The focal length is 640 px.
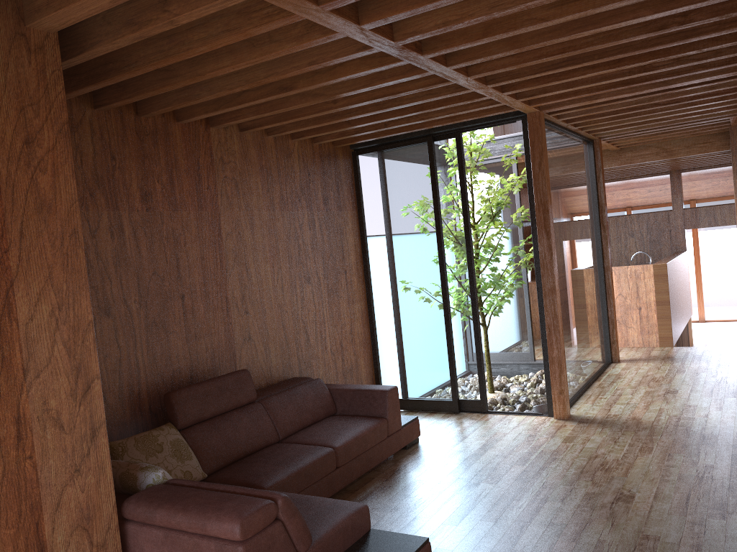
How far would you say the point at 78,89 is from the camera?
2981mm

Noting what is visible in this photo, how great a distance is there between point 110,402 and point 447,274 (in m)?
2.82

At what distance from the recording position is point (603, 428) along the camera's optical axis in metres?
4.48

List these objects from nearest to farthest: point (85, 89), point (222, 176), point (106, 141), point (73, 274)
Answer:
point (73, 274) → point (85, 89) → point (106, 141) → point (222, 176)

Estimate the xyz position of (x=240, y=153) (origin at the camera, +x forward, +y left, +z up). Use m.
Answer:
(4.30, 0.94, 0.85)

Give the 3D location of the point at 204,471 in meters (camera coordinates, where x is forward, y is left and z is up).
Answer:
(3.35, 0.92, -1.01)

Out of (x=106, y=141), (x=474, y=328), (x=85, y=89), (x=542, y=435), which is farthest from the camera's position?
(x=474, y=328)

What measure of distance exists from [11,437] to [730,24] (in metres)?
3.52

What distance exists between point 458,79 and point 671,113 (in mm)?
2835

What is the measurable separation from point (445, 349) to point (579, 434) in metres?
1.30

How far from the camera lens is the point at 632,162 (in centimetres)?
749

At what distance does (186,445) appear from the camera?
10.9 feet

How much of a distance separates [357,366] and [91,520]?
126 inches

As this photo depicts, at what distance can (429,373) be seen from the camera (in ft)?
17.6

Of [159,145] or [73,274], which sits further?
[159,145]

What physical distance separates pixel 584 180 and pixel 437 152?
1.79 m

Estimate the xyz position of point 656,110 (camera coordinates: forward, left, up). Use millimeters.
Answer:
(5239, -2275, 1392)

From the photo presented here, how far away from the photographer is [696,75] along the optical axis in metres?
4.13

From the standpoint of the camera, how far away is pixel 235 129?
428cm

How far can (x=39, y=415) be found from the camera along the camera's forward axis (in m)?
2.14

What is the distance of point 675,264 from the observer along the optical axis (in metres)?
7.76

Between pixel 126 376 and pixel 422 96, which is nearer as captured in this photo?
pixel 126 376

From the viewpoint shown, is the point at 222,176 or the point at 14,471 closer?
the point at 14,471
